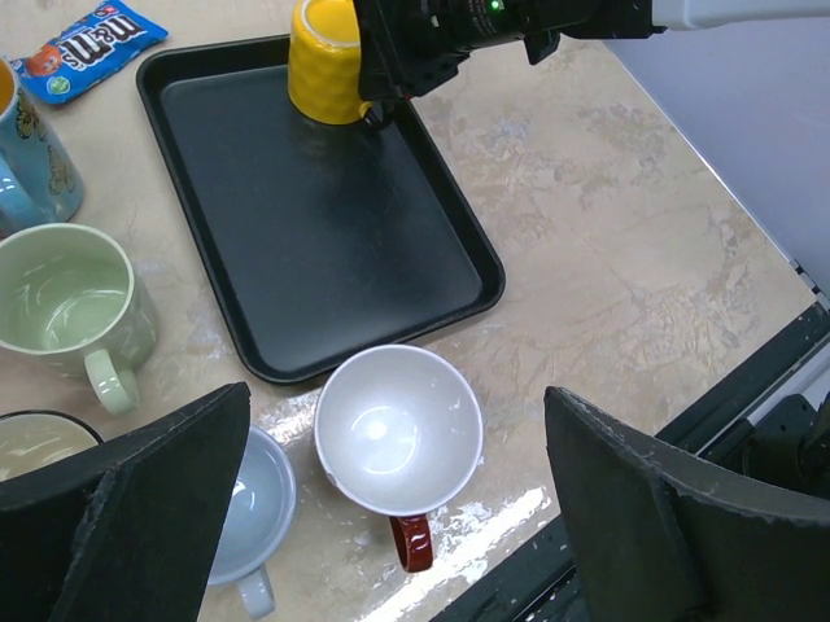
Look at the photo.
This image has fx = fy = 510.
During a right-to-left gripper sweep in the camera's view, is the pale blue cup seen at x=260, y=499 reached after or before the gripper's present spot?
After.

In standard image coordinates, where y grows downward, which of the green cup seen at x=59, y=292 or the pale blue cup seen at x=260, y=499 has the smaller y value?
The green cup.

If the pale blue cup seen at x=260, y=499 tows the green cup seen at x=59, y=292 behind it, which way is the pair heading in the image, right or left?
Right.

Shifting the gripper to the camera's left: is that moving closer to the green cup seen at x=59, y=292?
Yes.

